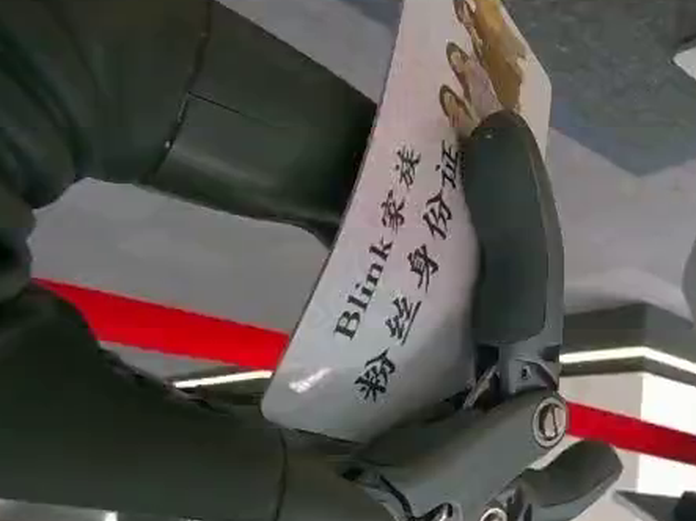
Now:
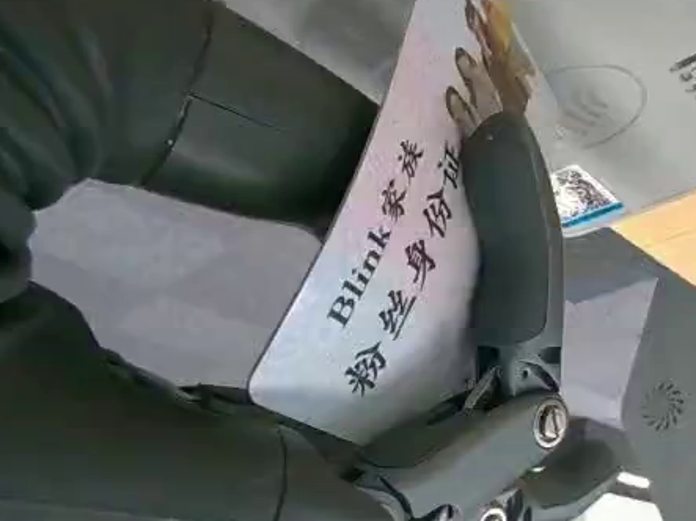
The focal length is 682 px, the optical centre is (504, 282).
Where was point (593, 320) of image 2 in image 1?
[658, 196]
